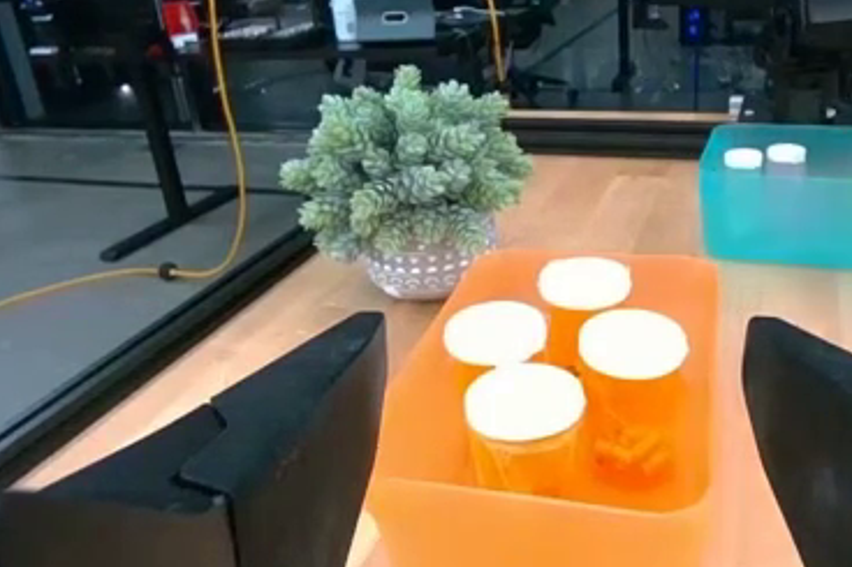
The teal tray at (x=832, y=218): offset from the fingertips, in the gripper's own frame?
0.202m right; 0.106m down; 0.361m forward.

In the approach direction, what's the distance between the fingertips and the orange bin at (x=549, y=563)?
0.101m.

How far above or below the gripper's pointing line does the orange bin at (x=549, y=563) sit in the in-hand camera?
0.138m down.

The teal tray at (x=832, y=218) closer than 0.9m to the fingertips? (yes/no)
Yes.

